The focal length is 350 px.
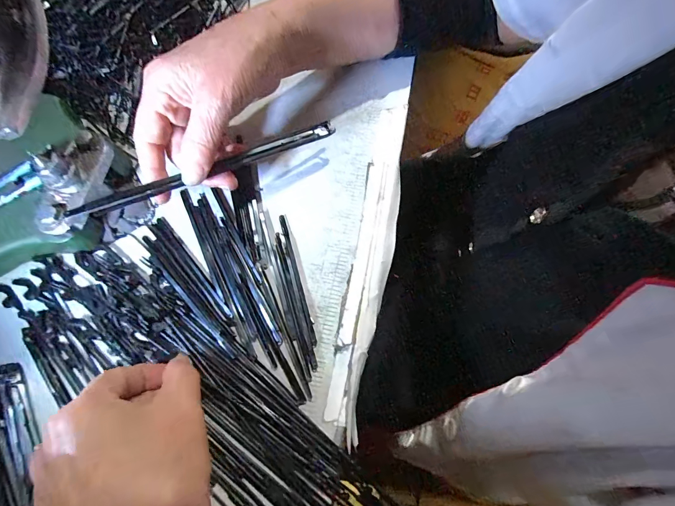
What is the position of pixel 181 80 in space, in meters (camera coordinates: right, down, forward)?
(-0.095, -0.105, 0.214)

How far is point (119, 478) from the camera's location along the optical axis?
0.463 ft

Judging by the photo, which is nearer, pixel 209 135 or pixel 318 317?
pixel 209 135

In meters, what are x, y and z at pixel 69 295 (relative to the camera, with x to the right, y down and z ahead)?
(-0.195, 0.031, 0.256)

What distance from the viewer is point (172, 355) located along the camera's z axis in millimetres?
237

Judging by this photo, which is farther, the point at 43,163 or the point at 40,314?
the point at 40,314

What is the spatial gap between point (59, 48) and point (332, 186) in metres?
0.257

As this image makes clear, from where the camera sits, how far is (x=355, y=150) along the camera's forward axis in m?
0.289

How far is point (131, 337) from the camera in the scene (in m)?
0.246

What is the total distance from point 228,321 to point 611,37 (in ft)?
0.924

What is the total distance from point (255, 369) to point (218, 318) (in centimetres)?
4.4

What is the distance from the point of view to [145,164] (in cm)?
23.9

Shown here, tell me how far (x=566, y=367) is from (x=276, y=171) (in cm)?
23.1

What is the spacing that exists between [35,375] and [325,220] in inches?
9.02

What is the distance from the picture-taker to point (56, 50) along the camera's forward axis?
0.964 ft

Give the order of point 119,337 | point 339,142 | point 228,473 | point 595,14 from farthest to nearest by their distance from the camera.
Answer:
1. point 339,142
2. point 119,337
3. point 228,473
4. point 595,14

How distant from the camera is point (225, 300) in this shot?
254 millimetres

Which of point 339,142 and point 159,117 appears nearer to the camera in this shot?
point 159,117

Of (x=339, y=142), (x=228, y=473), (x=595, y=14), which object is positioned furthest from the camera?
(x=339, y=142)

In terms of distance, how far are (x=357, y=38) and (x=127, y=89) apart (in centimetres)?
20.8

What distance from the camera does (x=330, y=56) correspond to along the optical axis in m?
0.270

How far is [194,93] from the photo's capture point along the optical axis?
0.698 ft

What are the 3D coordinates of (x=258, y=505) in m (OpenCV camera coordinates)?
(-0.049, 0.154, 0.216)
